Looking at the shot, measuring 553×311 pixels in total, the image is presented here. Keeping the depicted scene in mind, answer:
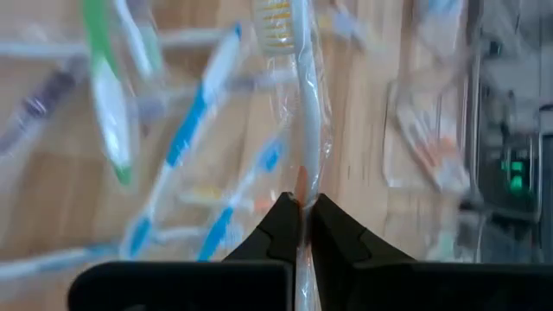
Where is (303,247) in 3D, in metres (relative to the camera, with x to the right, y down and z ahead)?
(0.009, 0.031, 0.095)

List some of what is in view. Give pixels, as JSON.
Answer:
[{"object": "wrapped toothbrush", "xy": [304, 130]}]

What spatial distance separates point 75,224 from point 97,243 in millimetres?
17

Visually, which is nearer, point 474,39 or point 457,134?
point 457,134

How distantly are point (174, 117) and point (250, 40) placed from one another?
0.299 feet

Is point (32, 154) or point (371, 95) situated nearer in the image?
point (32, 154)

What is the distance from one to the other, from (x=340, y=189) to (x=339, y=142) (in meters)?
0.05

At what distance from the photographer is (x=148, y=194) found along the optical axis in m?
0.19

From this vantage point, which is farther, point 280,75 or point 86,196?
point 280,75

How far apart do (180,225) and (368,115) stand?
0.25m

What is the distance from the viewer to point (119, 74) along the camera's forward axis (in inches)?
6.28

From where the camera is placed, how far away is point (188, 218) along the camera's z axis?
206 mm

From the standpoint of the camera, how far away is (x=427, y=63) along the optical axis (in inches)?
17.14

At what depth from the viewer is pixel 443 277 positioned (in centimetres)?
3.5

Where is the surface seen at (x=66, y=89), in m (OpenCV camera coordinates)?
(-0.121, -0.038, 0.159)

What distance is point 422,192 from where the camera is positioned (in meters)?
0.41

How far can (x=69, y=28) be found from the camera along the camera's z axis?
0.16 m

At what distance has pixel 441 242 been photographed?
440 millimetres
